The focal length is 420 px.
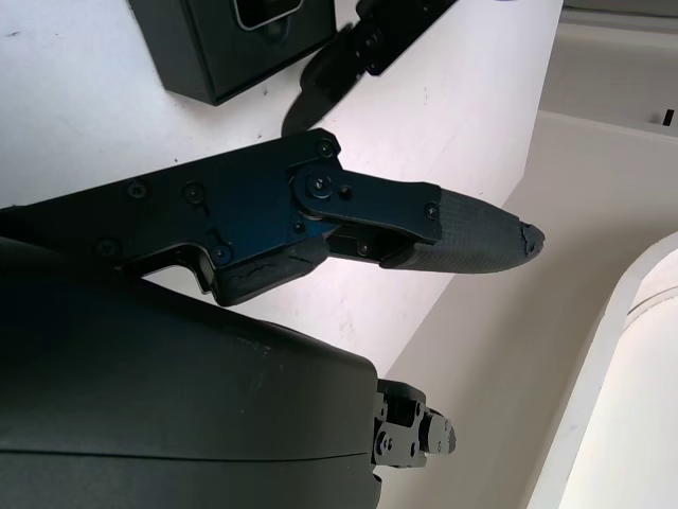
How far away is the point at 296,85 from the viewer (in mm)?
266

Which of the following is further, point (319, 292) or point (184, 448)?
point (319, 292)

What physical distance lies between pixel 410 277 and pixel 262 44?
1.402 feet

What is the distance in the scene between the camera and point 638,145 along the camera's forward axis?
95.0 centimetres

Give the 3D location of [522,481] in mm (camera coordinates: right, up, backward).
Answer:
(268, -346, -632)

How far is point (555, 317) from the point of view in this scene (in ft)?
2.514

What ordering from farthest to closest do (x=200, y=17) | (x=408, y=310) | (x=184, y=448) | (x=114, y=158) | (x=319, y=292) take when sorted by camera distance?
(x=408, y=310) → (x=319, y=292) → (x=114, y=158) → (x=200, y=17) → (x=184, y=448)

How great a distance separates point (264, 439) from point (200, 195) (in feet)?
0.148

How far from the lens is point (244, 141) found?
25.1 cm

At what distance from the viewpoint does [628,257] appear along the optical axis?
2.667 feet

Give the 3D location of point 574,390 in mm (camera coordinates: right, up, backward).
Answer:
(325, -194, -592)

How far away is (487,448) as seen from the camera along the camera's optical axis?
664 mm

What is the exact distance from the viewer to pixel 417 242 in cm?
9.8

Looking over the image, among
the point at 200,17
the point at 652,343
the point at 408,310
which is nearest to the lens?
the point at 200,17

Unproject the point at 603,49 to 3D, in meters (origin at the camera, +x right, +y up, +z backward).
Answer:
(0.691, 0.558, -1.115)

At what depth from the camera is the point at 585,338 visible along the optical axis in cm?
74.0

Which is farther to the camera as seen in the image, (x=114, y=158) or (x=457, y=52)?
(x=457, y=52)

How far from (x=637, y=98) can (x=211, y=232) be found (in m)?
1.298

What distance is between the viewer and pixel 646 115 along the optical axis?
3.369 ft

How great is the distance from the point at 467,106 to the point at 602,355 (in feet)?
1.371

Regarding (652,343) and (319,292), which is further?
(652,343)

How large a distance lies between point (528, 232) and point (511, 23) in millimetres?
515

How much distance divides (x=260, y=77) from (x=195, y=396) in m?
0.169
